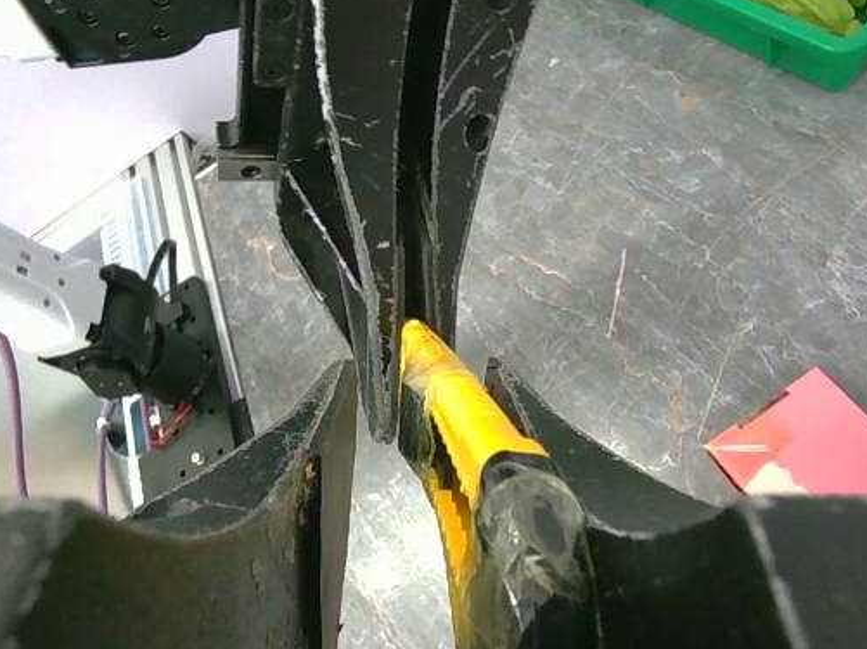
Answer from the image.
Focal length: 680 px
Q: State whether the green crate near (x=826, y=59) appears left or right of the gripper.
A: right
Q: How far ahead of the fingertips, in the direction they point, is the green crate near (x=826, y=59) (inches)? Number only.
A: 12.4
